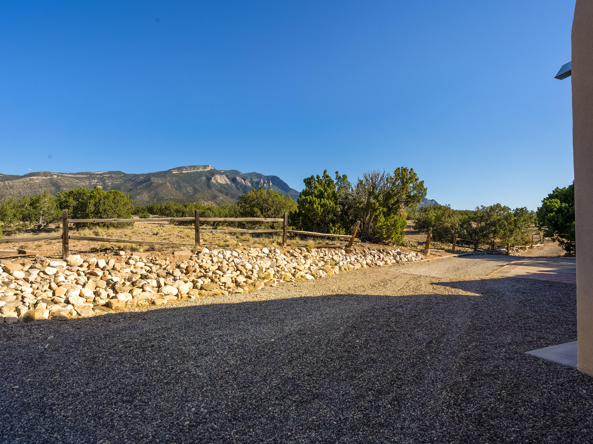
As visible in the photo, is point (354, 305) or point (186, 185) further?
point (186, 185)

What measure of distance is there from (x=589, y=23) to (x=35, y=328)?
7.86m

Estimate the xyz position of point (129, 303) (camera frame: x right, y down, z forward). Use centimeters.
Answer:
(-339, 166, 557)

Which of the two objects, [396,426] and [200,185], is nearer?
[396,426]

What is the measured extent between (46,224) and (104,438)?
678 inches

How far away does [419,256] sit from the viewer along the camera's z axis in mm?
13165

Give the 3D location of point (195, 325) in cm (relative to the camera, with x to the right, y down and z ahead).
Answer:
(-164, 168, 447)

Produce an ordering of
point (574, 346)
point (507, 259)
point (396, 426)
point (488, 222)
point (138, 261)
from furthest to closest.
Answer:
point (488, 222), point (507, 259), point (138, 261), point (574, 346), point (396, 426)

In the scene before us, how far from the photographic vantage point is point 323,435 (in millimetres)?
2072

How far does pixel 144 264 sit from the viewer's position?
6.73 m

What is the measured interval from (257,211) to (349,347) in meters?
14.3

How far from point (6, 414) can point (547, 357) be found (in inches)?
210

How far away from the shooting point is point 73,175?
56.0 m

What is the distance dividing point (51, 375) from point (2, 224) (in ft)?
45.6

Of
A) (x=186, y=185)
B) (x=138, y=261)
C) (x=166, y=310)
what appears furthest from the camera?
(x=186, y=185)

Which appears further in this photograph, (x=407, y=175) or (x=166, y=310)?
(x=407, y=175)

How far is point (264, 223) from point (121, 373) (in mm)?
12976

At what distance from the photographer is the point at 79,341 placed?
12.5ft

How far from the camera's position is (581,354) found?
2750 millimetres

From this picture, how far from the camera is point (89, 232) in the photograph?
10.4 meters

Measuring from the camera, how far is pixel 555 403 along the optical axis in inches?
91.6

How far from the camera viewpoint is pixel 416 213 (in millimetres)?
27111

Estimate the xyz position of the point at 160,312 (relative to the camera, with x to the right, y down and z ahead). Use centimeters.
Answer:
(-256, 171, 518)
